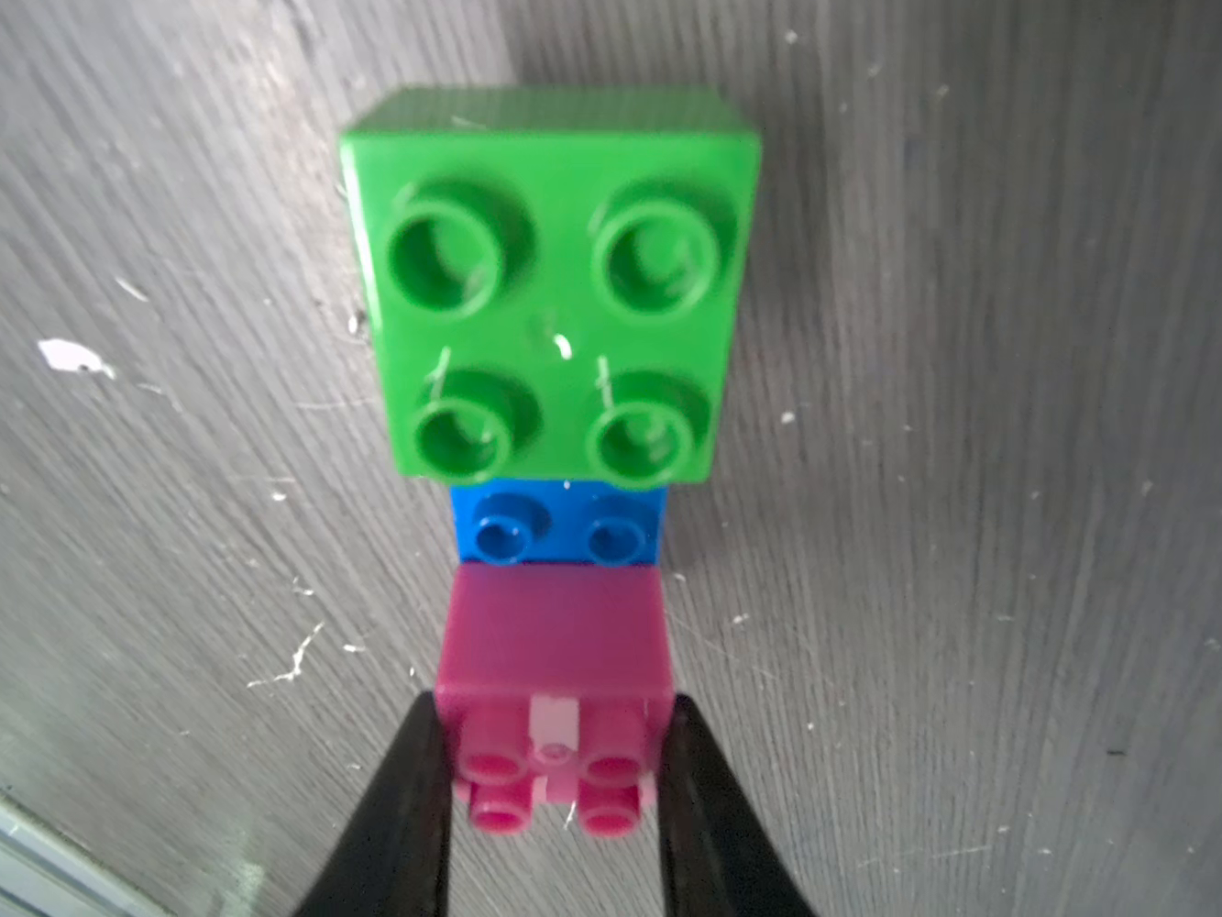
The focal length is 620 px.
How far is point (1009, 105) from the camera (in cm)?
7.8
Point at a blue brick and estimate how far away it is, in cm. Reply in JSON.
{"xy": [521, 518], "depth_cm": 8.6}
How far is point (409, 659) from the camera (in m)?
0.14
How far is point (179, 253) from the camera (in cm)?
9.1
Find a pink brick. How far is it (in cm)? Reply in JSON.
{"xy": [557, 645], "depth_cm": 8.5}
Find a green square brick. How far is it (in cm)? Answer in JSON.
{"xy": [551, 213], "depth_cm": 5.6}
